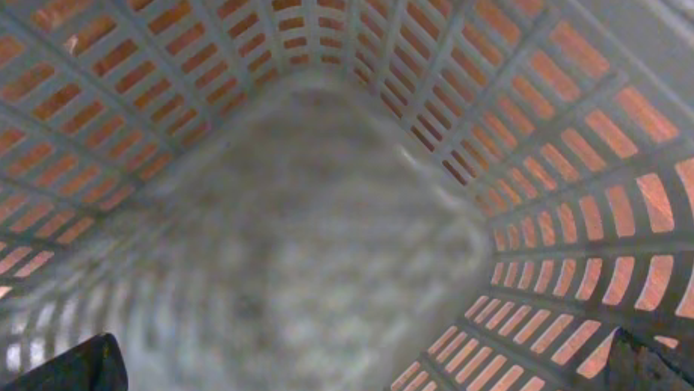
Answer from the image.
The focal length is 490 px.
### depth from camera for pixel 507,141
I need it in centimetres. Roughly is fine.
27 cm

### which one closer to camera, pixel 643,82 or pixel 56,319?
pixel 643,82

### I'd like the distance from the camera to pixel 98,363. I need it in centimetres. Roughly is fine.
9 cm

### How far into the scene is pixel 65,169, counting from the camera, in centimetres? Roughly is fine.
30 cm

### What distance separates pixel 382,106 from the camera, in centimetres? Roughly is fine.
38 cm

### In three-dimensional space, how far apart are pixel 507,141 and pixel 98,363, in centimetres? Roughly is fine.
24 cm

